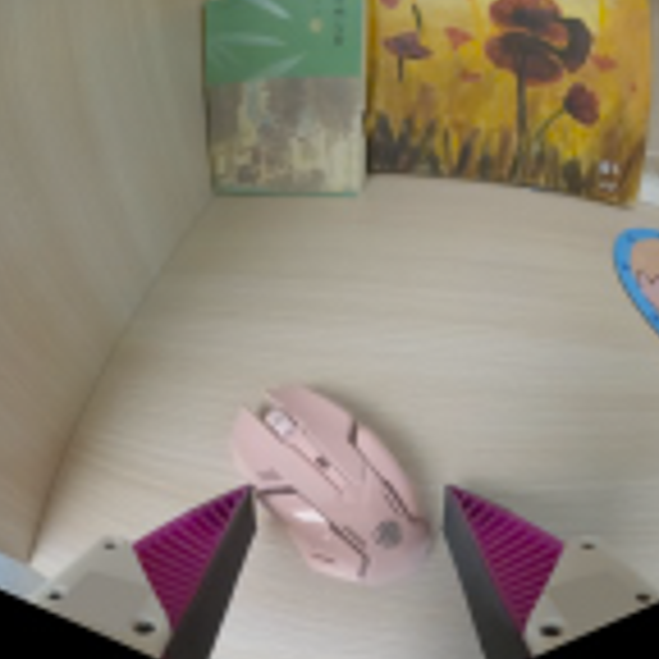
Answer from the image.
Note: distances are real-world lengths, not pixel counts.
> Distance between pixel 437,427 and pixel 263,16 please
about 39.8 centimeters
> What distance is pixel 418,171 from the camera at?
about 41.1 centimeters
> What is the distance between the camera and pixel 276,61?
about 32.8 centimeters
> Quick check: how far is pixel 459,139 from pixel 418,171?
about 6.0 centimeters
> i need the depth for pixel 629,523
about 16.2 centimeters
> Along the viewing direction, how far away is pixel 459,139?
about 37.8 centimeters
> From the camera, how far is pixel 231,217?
about 39.5 centimeters
